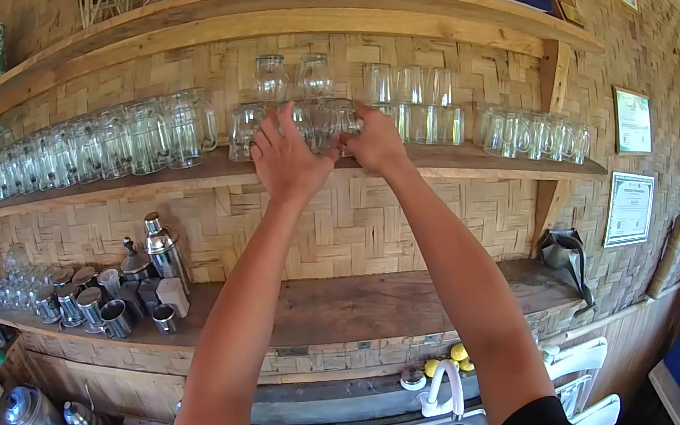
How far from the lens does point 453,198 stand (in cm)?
68.7

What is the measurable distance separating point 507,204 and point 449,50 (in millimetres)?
393

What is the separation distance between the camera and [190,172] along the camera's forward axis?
469 millimetres

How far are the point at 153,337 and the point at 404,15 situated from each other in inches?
32.51

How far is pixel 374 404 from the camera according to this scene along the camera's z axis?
722 mm

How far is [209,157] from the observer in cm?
53.0

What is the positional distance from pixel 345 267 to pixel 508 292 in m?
0.460

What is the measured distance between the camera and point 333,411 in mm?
710

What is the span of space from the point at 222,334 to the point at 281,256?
0.110 meters

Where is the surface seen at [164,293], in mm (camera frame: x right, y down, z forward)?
(-350, 157, 540)

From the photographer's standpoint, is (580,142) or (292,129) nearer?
(292,129)

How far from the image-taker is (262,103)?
559 millimetres

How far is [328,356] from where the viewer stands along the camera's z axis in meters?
0.773

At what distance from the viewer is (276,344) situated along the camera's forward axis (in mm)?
525

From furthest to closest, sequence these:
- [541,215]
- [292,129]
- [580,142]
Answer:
1. [541,215]
2. [580,142]
3. [292,129]

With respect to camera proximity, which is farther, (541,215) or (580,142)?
(541,215)

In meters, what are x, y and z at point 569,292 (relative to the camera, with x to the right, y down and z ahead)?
(0.562, 0.185, 0.592)

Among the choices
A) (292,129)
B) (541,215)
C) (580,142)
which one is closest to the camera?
(292,129)

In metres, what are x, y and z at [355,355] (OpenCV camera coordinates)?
(0.043, 0.384, 0.782)

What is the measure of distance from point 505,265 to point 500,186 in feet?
0.665

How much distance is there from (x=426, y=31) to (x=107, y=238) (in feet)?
2.862

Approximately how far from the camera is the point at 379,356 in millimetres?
788

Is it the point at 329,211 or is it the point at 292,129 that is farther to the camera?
the point at 329,211
